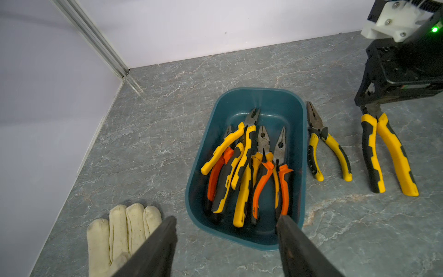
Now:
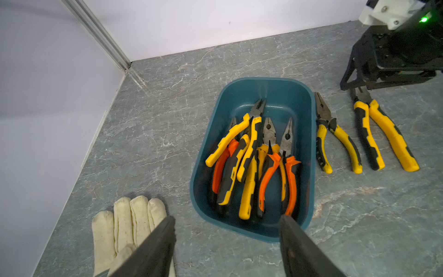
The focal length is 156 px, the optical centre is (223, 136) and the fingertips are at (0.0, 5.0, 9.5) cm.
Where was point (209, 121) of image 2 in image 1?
[205, 129]
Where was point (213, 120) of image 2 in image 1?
[209, 128]
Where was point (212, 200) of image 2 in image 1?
[207, 208]
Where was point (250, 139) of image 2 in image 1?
[245, 148]
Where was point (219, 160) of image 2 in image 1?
[214, 168]
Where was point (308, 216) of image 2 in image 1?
[299, 224]
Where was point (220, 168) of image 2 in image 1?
[215, 176]
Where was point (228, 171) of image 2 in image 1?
[223, 179]
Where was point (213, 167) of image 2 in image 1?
[208, 175]
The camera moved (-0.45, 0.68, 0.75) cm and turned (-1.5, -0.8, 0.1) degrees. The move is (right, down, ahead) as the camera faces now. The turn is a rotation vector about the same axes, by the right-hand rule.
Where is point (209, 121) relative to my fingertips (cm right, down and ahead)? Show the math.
In image 1: (205, 129)
Lens distortion: small
Corrected for the turn = (205, 129) rotated by (1.5, 0.8, -0.1) degrees = (207, 125)
Disparity in y = 125 - 121 = 4 px, too small to triangulate
Estimated depth: about 27.7 cm
Right of the camera: about -2.4 cm
Down from the camera: about -2.5 cm
Offset = (right, down, depth) - fingertips = (-2.4, -2.5, 27.7) - (0.0, 5.0, 9.5) = (-2.4, -7.5, 18.2) cm
Is that point where the fingertips would close? no
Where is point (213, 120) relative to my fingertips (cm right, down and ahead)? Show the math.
In image 1: (209, 128)
Lens distortion: small
Corrected for the turn = (209, 128) rotated by (1.5, 0.8, -0.1) degrees = (211, 124)
Disparity in y = 124 - 120 = 4 px, too small to triangulate
Estimated depth: about 28.1 cm
Right of the camera: about -1.8 cm
Down from the camera: about -2.7 cm
Offset = (right, down, depth) - fingertips = (-1.8, -2.7, 28.1) - (0.0, 5.0, 9.5) = (-1.8, -7.7, 18.6) cm
Is that point where the fingertips would close? no
